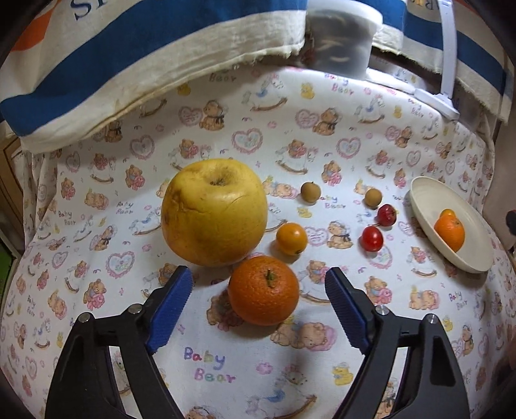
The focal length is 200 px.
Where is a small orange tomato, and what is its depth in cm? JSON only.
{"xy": [291, 239], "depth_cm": 16.5}
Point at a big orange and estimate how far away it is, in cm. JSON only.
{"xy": [263, 290], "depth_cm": 11.5}
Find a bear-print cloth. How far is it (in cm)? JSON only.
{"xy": [210, 370], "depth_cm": 10.4}
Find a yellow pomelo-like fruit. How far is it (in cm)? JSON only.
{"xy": [214, 212], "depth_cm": 12.4}
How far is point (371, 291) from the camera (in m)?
0.148
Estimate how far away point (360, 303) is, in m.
0.068
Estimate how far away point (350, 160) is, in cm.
24.5
